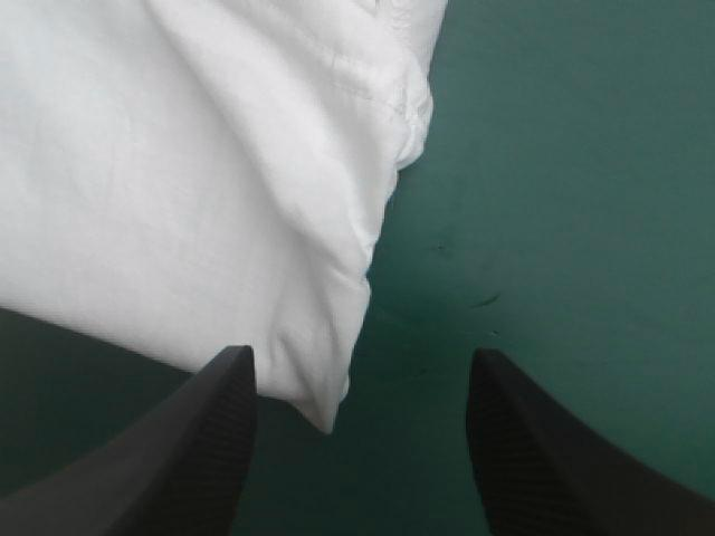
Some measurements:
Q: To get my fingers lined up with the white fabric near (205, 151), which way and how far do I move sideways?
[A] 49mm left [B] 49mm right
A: A
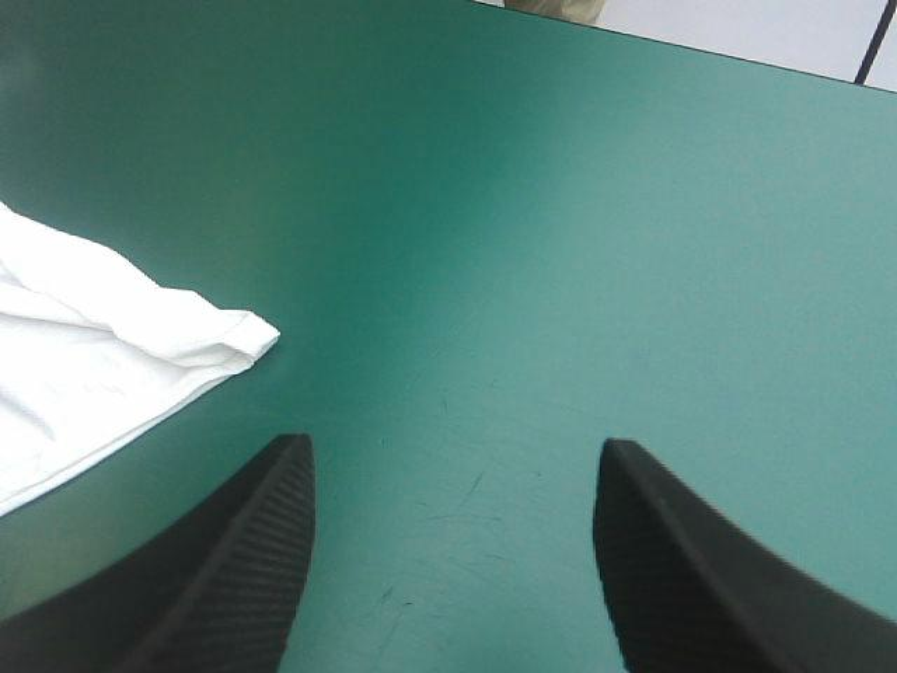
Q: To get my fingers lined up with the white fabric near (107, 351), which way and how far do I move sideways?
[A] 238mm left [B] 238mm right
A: A
